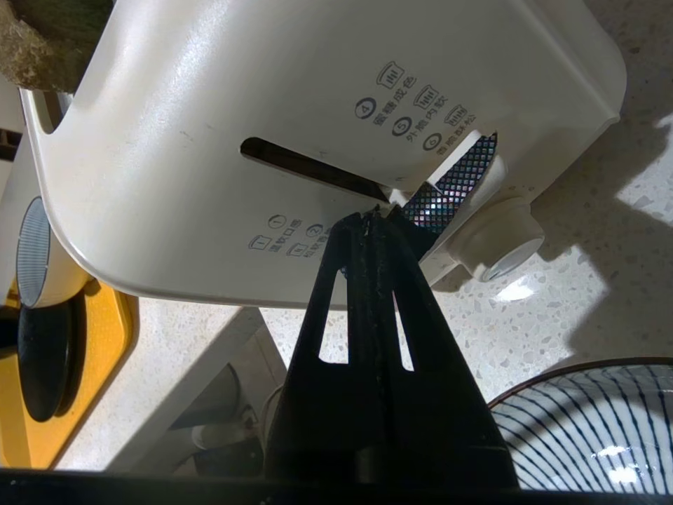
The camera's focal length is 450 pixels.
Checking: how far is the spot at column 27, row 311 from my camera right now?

55.2 centimetres

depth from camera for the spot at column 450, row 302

21.7 centimetres

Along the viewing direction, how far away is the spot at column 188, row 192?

10.1 centimetres

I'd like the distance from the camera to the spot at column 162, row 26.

8.1 centimetres

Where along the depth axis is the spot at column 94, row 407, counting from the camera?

45.5 centimetres

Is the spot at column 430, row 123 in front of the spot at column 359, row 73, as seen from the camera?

No

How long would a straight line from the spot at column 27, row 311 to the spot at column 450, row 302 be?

55.6 centimetres

